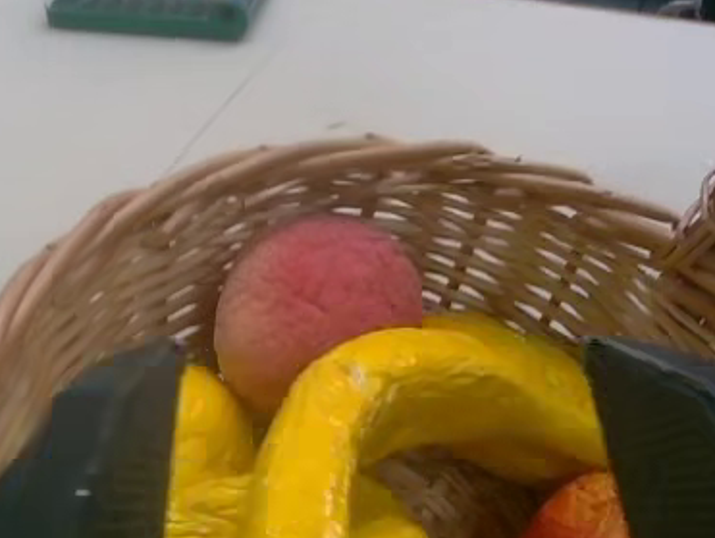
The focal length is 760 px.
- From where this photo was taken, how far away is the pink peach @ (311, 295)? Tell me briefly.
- From the viewpoint of this photo, the pink peach @ (311, 295) is 0.211m away.
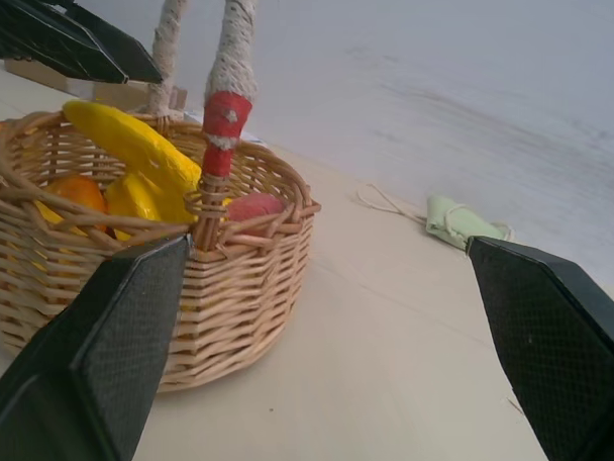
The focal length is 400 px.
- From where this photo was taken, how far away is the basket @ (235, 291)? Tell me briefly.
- From the viewpoint of this photo, the basket @ (235, 291) is 0.196m away.
